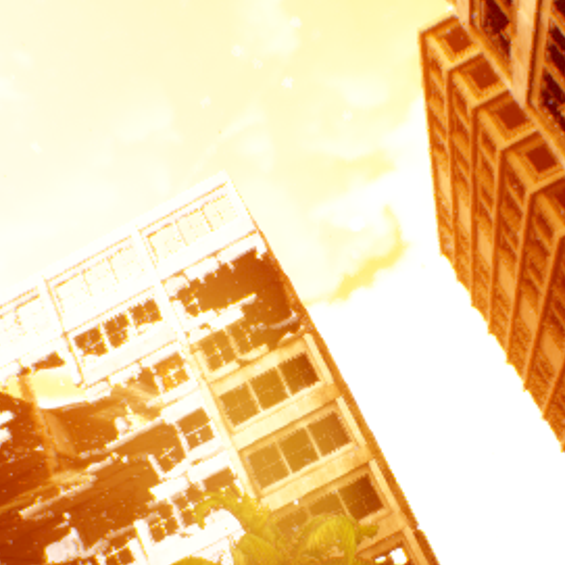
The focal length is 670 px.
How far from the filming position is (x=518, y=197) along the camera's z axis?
123 ft

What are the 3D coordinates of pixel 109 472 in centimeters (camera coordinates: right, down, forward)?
(-784, 882, 3013)

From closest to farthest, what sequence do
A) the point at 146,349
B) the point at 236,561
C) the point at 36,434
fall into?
the point at 236,561 < the point at 146,349 < the point at 36,434

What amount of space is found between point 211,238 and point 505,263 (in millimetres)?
21927

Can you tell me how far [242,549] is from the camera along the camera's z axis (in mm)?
11065

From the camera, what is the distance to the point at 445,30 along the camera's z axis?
41.4 metres

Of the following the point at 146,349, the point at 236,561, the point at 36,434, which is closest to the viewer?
the point at 236,561

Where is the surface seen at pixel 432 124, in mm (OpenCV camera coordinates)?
(10333, -10059, 47677)

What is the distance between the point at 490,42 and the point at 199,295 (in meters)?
19.3

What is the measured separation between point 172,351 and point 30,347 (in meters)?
6.95

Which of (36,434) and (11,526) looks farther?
(36,434)

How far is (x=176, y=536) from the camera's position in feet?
86.3

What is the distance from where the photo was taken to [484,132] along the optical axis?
38.4 m

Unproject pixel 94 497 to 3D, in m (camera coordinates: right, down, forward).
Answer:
(-9.46, 11.04, 33.29)

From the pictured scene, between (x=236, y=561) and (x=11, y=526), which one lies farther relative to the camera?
(x=11, y=526)

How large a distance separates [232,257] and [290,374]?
5.90 m

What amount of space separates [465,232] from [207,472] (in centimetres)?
3203

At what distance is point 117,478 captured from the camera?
105ft

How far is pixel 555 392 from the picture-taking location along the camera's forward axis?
47034 mm

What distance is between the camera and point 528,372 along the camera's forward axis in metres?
50.7

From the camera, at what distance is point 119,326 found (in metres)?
33.7

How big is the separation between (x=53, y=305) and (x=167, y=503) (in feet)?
34.8
